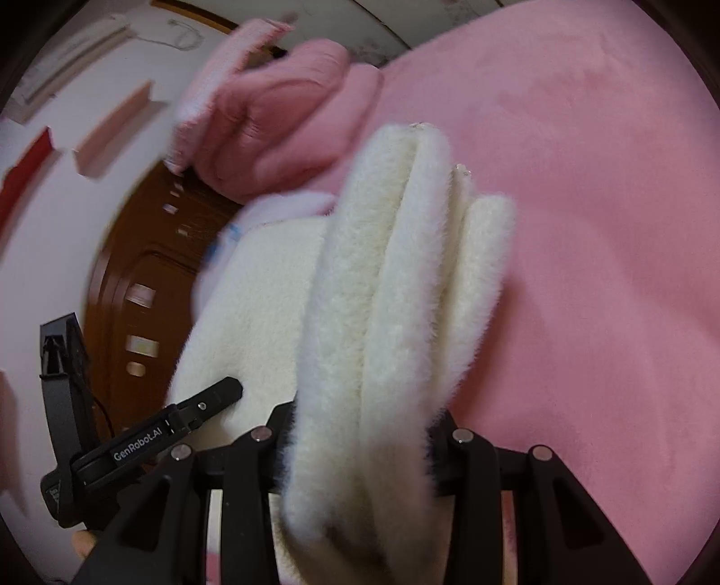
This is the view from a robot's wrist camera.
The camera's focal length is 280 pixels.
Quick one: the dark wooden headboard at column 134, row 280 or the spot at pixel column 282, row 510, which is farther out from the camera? The dark wooden headboard at column 134, row 280, by depth.
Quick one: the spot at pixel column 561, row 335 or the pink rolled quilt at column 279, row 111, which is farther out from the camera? The pink rolled quilt at column 279, row 111, by depth.
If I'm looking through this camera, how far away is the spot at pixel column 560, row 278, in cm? Around 16.8cm.
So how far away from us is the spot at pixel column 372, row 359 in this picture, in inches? I'd estimate 3.3in.
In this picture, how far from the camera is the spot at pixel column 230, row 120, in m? Approximately 0.575m.
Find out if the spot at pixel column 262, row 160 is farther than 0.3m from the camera Yep.
